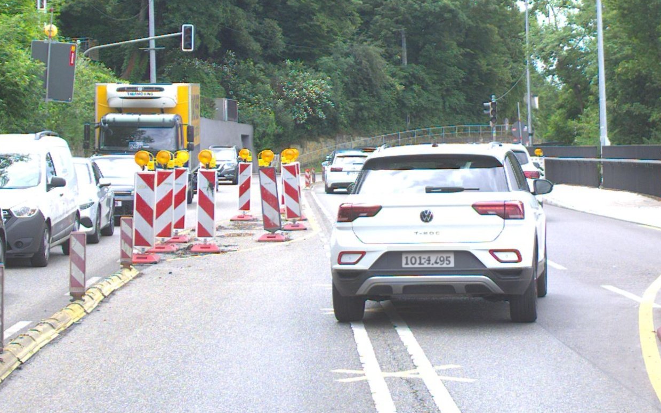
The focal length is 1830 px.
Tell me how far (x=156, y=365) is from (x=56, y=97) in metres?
36.3

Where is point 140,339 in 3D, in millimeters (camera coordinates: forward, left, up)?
(14893, 1540, -1079)

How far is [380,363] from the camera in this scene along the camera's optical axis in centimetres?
1324

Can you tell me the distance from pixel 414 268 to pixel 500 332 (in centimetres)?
93

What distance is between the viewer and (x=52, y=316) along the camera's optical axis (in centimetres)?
1694

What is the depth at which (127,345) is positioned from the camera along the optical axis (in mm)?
14441

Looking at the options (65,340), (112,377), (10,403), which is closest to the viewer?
(10,403)

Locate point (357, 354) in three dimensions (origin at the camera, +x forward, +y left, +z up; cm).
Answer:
(1373, -21, -110)

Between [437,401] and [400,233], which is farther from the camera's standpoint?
[400,233]

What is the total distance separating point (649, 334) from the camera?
14.8 metres

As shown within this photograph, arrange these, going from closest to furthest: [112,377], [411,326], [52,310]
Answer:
[112,377]
[411,326]
[52,310]

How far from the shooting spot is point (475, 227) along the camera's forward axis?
14.6 metres

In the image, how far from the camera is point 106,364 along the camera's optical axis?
13.2 m

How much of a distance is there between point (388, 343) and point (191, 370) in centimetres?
214

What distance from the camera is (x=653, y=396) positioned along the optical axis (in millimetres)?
11374

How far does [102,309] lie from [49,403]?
5745mm

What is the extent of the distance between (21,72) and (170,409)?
126 feet

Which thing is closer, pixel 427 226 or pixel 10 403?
pixel 10 403

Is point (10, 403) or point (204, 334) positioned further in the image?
point (204, 334)

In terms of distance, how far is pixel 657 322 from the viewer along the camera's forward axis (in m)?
15.9

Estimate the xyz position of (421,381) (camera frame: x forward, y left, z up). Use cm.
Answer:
(1221, -61, -116)

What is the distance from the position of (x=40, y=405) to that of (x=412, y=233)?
4.57m

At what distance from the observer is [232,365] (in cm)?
1327
